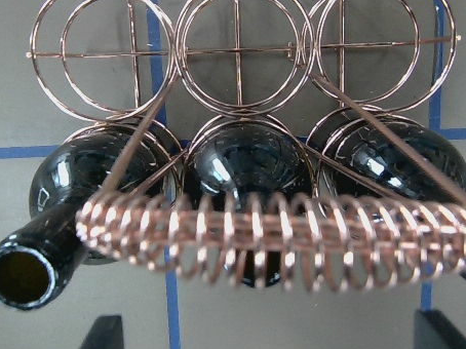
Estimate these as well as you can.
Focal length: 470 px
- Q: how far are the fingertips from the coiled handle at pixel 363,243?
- about 3.2 inches
